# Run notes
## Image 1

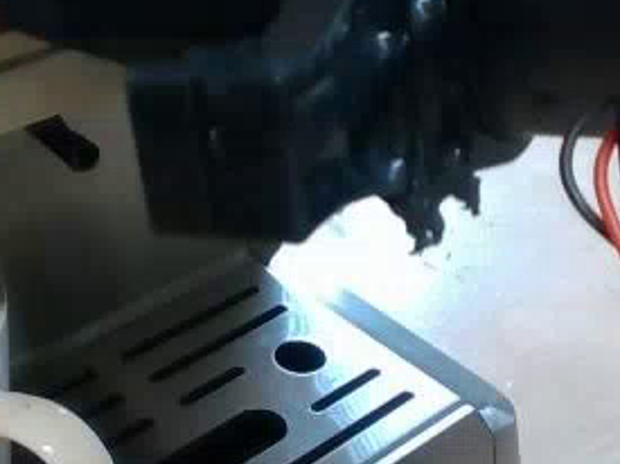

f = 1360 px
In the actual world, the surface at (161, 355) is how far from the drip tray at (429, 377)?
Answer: They're about 9.6 cm apart.
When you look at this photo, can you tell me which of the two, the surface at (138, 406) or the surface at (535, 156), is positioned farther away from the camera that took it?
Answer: The surface at (535, 156) lies farther out.
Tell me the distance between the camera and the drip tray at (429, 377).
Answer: The depth is 48.9 cm.
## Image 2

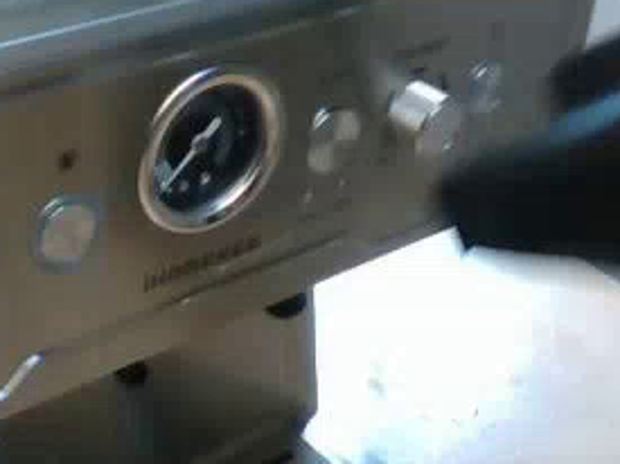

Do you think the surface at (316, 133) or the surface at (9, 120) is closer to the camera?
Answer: The surface at (9, 120) is closest.
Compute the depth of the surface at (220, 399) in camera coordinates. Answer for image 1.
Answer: Roughly 46.5 cm from the viewpoint.
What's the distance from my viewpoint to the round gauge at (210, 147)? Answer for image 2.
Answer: It's 34.1 cm away.
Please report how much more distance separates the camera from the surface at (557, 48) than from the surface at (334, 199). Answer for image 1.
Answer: I'd say 2.9 cm.
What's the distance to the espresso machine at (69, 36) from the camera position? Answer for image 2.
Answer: Maybe 29.7 cm.
